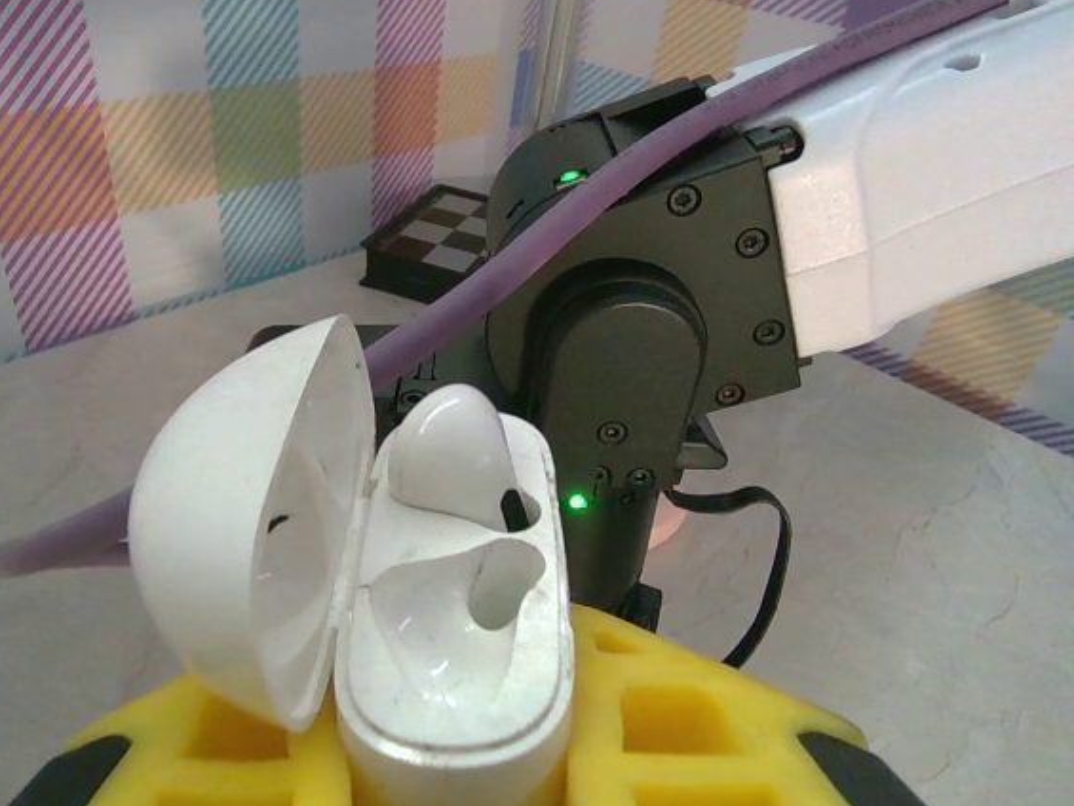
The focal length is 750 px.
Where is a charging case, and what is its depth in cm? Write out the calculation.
Position in the image: (286, 571)
Edges: (186, 399), (569, 726)
Span in the image = √((569 - 186)² + (726 - 399)²) = 504 px
Actual span ≈ 4.2 cm
Distance = focal length · actual span / span in the image = 750 · 4.2 / 504 = 6.2 cm
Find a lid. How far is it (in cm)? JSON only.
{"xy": [244, 523], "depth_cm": 5.4}
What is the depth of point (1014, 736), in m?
0.37
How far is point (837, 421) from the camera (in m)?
0.59
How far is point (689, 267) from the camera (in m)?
0.15
